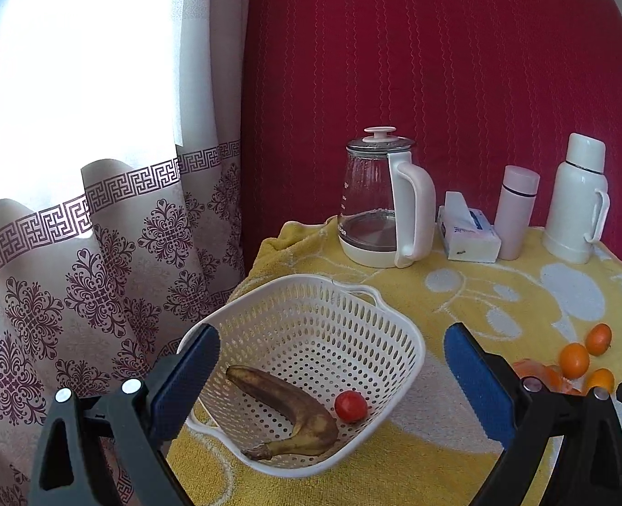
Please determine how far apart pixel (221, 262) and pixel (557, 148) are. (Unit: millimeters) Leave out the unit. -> 1142
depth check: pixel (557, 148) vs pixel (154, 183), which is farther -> pixel (557, 148)
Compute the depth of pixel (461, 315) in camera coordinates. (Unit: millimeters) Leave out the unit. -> 306
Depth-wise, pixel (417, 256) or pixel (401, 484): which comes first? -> pixel (401, 484)
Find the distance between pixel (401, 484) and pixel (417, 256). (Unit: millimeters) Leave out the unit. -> 293
